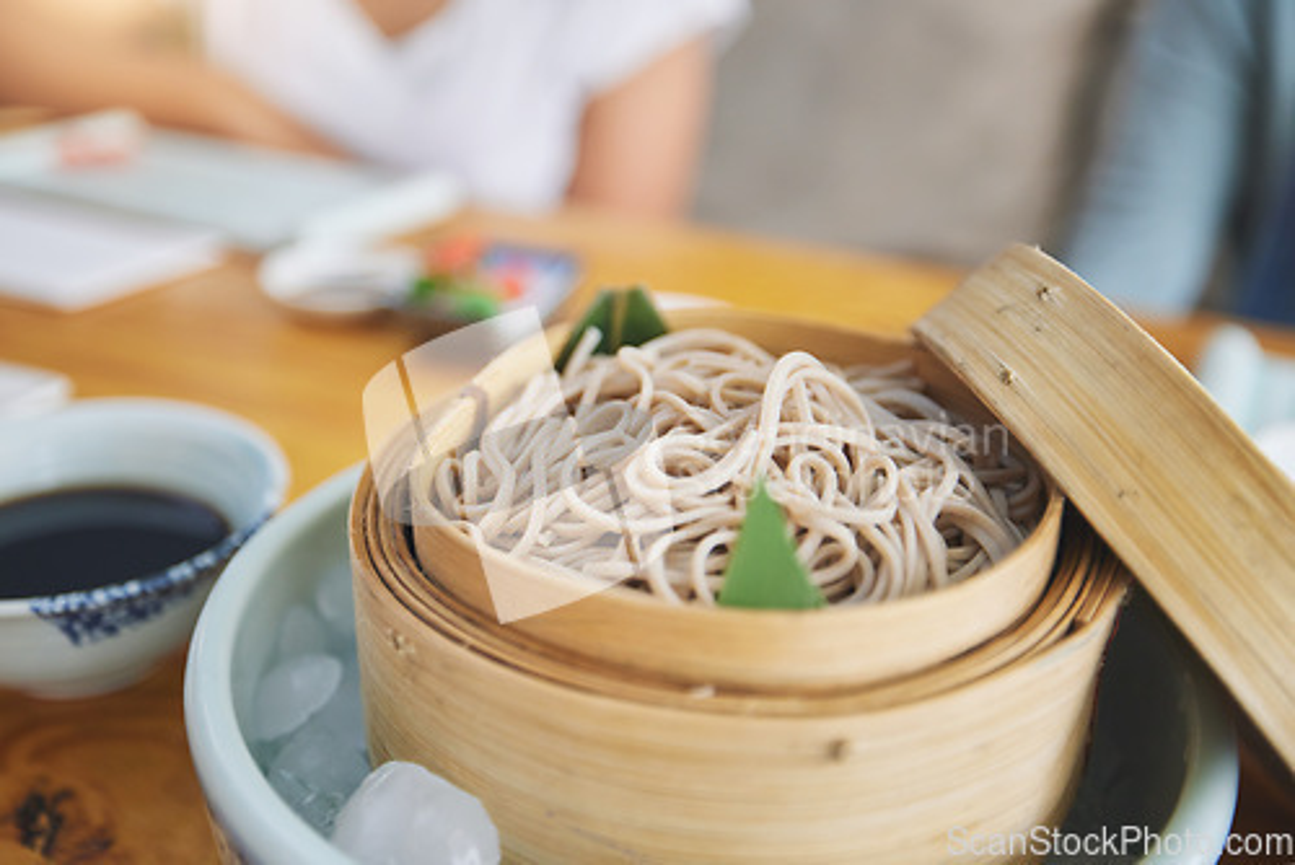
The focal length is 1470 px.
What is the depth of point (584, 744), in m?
0.34
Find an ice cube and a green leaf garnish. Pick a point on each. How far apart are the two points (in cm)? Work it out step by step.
Ice cube: at (317, 773), depth ≈ 40.3 cm
Green leaf garnish: at (767, 563), depth ≈ 35.0 cm
Gap in the image plane ≈ 13.5 cm
Depth gap = 40.3 − 35.0 = 5.3 cm
Straight-line distance = √(gap in the image plane² + depth gap²) = √(13.5² + 5.3²) = 14.5 cm
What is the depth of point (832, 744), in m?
0.33
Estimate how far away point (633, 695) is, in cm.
33.3
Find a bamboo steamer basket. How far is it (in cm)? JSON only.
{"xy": [713, 625], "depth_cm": 33.3}
